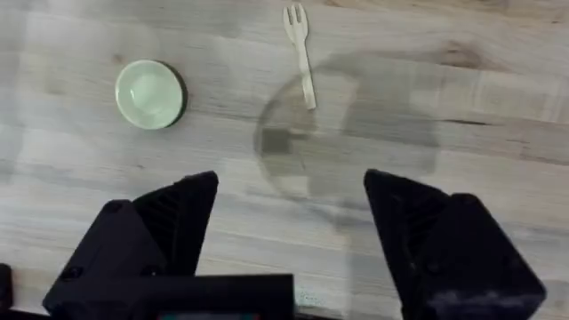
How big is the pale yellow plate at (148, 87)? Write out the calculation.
Physical size ≈ 7.8 cm
Edges: (149, 60), (149, 129)
Size in pixels = 129 - 60 = 69 px
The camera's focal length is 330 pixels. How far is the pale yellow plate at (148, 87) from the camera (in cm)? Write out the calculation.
Depth = focal length · physical size / size in pixels = 330 · 7.8 / 69 = 37.3 cm
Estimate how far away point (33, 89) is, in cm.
39.6
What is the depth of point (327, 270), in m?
0.417
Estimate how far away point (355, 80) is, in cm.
36.5
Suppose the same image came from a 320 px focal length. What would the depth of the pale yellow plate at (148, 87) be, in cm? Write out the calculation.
Depth = focal length · physical size / size in pixels = 320 · 7.8 / 69 = 36.2 cm
